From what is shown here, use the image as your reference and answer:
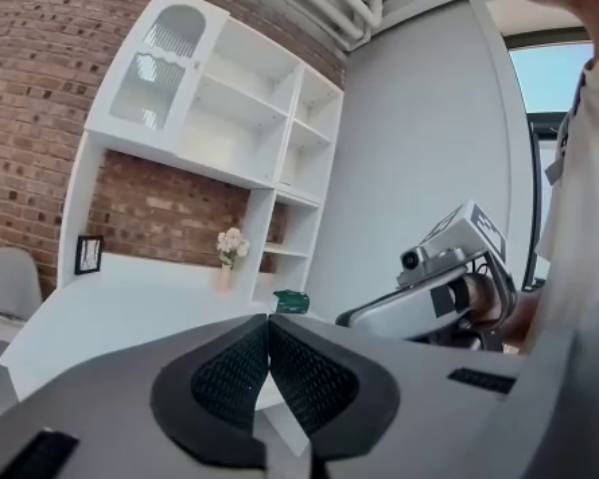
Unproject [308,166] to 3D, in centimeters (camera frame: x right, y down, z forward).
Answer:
(5.7, -39.8, 106.3)

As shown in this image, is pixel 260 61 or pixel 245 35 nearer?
pixel 245 35

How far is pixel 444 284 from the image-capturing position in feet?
0.40

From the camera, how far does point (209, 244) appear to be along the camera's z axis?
0.97 metres

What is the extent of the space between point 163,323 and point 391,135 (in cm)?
142.0

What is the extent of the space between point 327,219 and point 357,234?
0.24 m

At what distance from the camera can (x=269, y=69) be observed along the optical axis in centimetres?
81.3

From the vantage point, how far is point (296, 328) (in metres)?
0.10

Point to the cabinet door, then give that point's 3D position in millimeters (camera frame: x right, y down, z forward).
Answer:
(160,73), at (-436, -535, 431)

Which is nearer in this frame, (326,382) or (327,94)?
(326,382)

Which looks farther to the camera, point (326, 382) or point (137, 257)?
point (137, 257)

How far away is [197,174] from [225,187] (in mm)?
161

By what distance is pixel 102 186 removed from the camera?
0.60 metres

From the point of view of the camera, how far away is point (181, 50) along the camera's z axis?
441 millimetres

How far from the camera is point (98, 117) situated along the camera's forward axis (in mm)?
351

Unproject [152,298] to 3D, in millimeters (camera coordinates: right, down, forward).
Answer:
(-530, 232, 627)

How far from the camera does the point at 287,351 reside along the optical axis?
9.2 cm

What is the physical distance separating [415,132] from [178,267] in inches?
55.53
